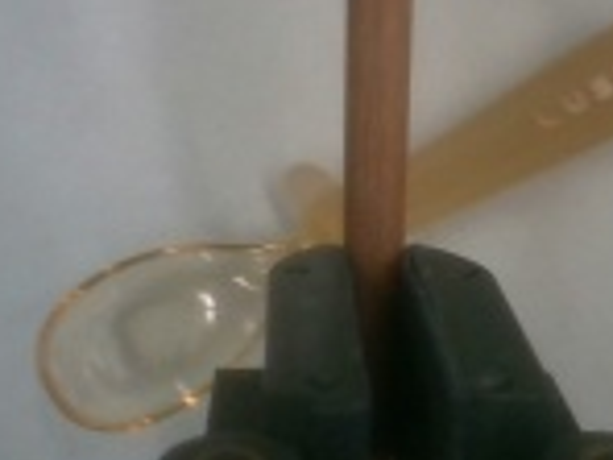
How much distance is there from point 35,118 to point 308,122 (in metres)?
0.049

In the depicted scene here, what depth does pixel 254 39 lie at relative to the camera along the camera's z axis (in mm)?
165

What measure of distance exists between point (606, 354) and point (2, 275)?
4.37 inches

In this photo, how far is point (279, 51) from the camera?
0.165 metres

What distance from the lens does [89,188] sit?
0.530ft

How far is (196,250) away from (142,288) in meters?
0.012

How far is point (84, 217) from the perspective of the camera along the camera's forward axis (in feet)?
0.529

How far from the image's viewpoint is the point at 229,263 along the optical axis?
0.162 m

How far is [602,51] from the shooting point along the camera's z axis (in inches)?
6.05

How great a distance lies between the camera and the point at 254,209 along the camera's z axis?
0.536 ft

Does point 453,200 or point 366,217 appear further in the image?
point 453,200

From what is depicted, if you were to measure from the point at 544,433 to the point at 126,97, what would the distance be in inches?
4.52

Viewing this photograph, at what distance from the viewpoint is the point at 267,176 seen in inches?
6.45

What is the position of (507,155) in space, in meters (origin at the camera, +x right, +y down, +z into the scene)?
(0.034, -0.013, 0.153)

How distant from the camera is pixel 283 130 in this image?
0.165 meters

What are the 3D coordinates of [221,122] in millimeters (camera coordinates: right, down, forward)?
(-16, -19, 164)

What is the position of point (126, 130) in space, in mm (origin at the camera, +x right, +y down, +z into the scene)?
(-33, -18, 163)

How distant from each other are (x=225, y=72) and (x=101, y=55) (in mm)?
23

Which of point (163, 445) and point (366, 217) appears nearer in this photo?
point (366, 217)

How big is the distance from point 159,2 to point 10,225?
0.048 meters

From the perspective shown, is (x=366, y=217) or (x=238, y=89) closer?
(x=366, y=217)
